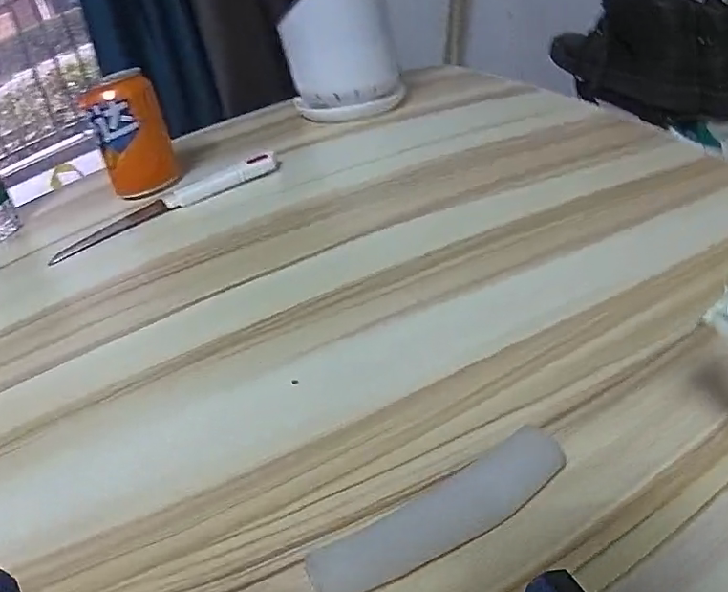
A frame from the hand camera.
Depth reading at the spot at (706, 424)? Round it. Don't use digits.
Twenty-one centimetres
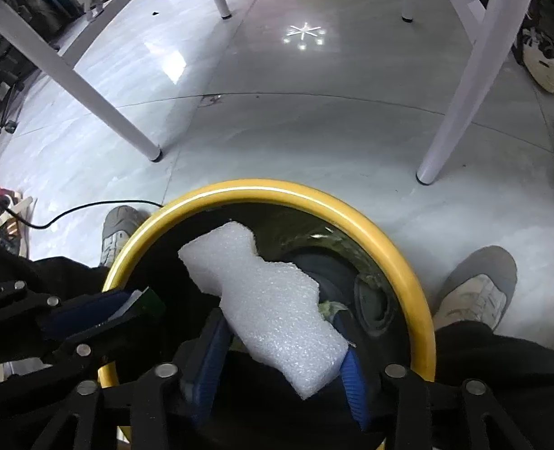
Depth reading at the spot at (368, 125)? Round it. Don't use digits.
Forty-four centimetres
